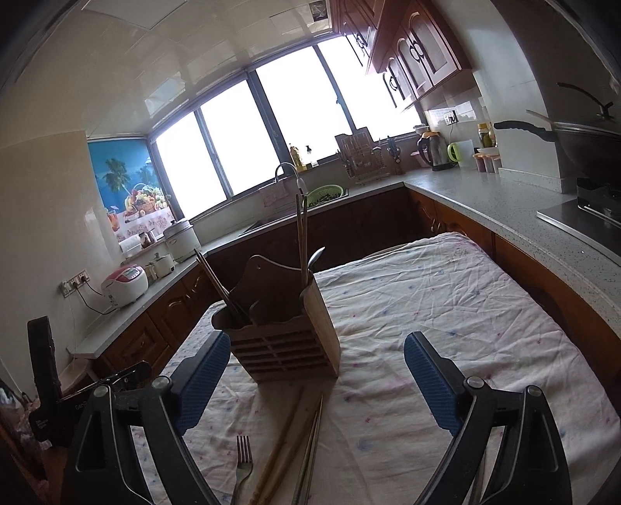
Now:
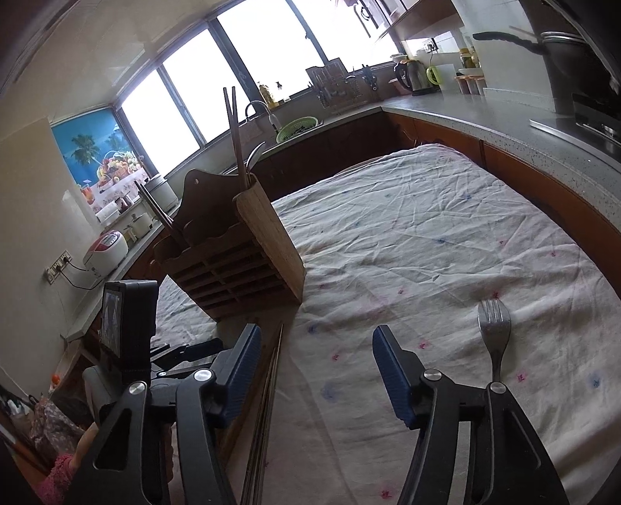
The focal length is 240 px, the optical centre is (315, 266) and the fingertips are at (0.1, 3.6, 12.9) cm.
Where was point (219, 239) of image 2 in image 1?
[282, 324]
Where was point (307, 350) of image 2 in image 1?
[344, 414]
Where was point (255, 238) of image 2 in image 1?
[313, 328]
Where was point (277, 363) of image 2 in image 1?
[319, 424]
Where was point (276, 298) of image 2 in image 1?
[317, 372]
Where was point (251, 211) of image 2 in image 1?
[311, 305]
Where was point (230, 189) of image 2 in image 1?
[290, 280]
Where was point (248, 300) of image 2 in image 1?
[293, 370]
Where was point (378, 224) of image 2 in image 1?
[403, 315]
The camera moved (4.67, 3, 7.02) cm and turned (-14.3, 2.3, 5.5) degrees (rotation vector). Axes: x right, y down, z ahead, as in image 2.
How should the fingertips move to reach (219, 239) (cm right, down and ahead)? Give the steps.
Match in image 1: (282, 324)
Lens distortion: too large to triangulate
Estimated depth: about 22.3 cm
Right of the camera: about -9.6 cm
Down from the camera: about -2.6 cm
From the fingertips = (right, down, depth) - fingertips = (-9.6, -2.6, 22.3) - (0.1, 3.6, 12.9) = (-9.7, -6.2, 9.4) cm
Between the fingers? no
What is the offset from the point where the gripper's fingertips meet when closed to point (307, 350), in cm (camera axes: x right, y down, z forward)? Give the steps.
Match in image 1: (344, 414)
Lens distortion: too large to triangulate
Estimated depth: about 21.8 cm
Right of the camera: about -0.8 cm
Down from the camera: about 7.9 cm
From the fingertips = (right, down, depth) - fingertips = (-0.8, 7.9, 21.8) - (0.1, 3.6, 12.9) = (-0.9, 4.3, 8.9) cm
Between the fingers? no
